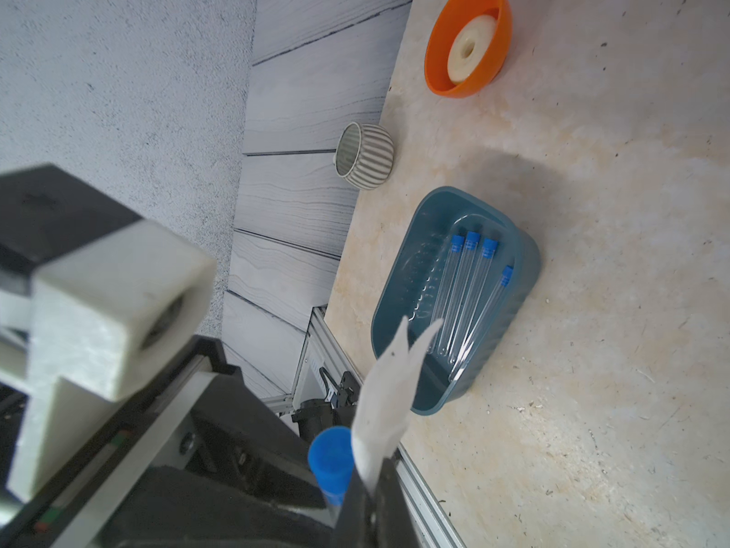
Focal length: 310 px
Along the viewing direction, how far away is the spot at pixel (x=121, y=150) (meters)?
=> 0.456
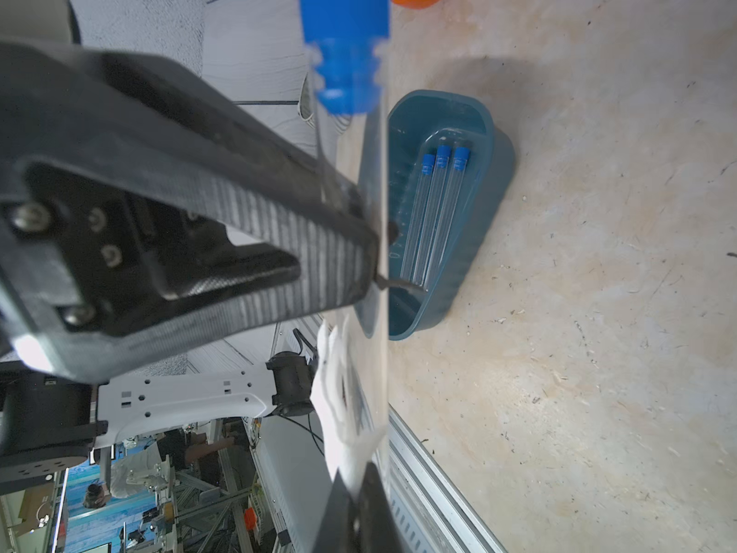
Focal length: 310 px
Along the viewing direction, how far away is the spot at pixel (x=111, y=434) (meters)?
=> 0.294
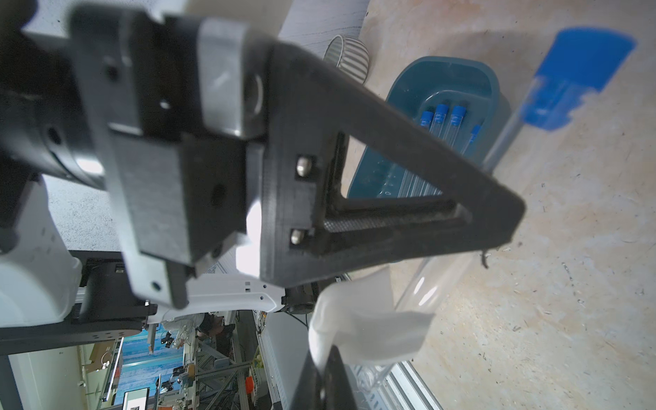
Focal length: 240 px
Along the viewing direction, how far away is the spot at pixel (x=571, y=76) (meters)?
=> 0.063
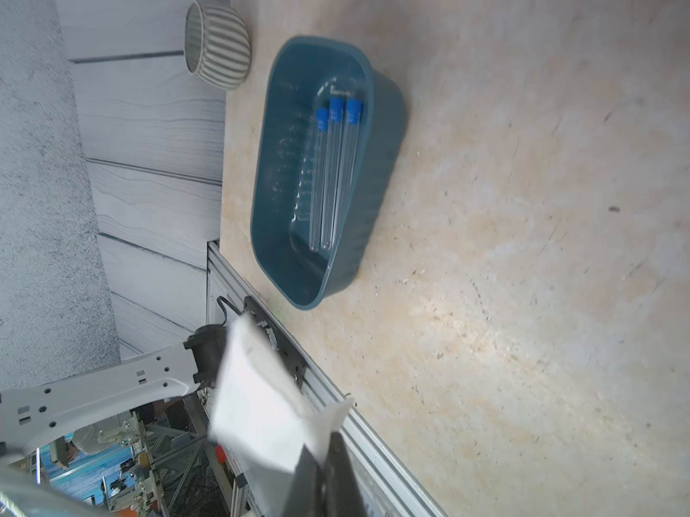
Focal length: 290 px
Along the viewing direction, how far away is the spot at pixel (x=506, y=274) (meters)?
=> 0.237
